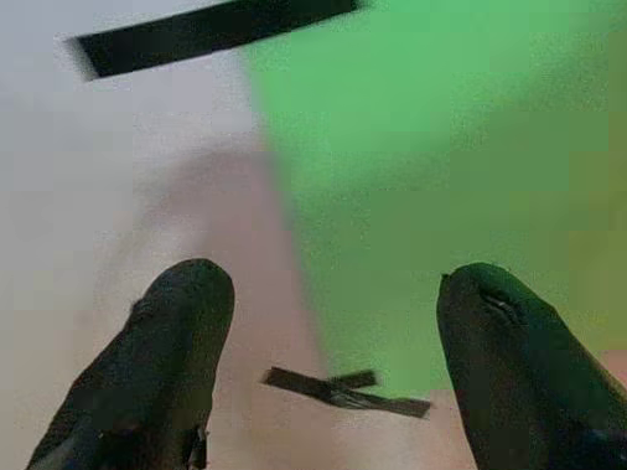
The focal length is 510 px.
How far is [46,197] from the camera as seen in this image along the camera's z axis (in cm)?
20.3

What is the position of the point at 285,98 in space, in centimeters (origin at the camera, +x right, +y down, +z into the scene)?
(-1.1, -5.2, 19.4)

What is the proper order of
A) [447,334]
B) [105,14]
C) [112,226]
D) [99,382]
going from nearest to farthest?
1. [99,382]
2. [447,334]
3. [105,14]
4. [112,226]

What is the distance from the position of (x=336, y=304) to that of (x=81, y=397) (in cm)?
19.2

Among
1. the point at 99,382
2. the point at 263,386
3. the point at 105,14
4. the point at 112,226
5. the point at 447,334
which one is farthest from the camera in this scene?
the point at 263,386

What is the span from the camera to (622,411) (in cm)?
6.1

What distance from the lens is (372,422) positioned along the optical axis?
303mm

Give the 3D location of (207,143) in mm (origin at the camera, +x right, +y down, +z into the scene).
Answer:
(-42, -36, 200)

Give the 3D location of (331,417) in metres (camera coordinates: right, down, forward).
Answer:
(0.010, 0.108, 0.295)

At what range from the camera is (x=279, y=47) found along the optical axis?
185mm

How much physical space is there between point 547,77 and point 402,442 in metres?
0.228

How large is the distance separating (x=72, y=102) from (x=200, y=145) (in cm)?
4.9

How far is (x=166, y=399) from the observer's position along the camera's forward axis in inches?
2.44

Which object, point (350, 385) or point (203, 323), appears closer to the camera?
point (203, 323)

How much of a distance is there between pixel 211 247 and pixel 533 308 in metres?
0.167

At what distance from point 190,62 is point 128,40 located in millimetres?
22

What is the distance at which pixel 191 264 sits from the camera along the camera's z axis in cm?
9.6

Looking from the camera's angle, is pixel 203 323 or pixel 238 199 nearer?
pixel 203 323

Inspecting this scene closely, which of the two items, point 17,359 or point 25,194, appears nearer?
point 25,194

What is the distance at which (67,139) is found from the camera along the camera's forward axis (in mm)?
192

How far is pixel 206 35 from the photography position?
18.0cm

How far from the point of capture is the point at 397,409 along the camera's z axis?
29.9 cm
